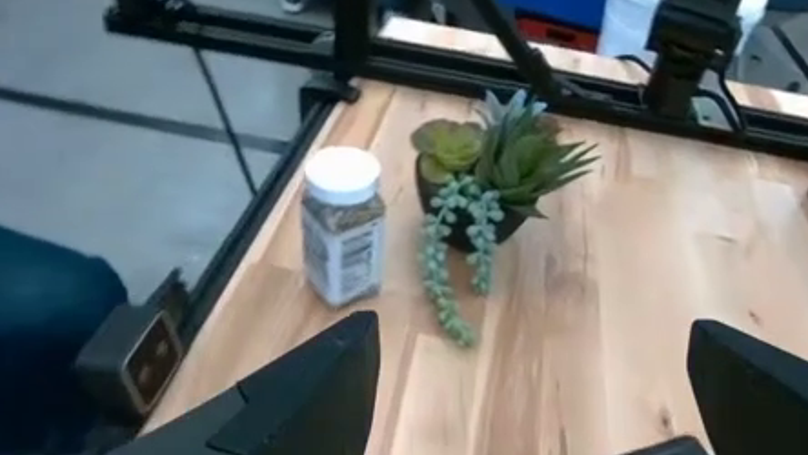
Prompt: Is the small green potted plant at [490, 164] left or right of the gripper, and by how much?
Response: left: 0.6 cm

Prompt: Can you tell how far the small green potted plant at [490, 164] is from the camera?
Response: around 42.7 cm

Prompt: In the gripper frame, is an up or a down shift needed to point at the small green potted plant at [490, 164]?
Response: down

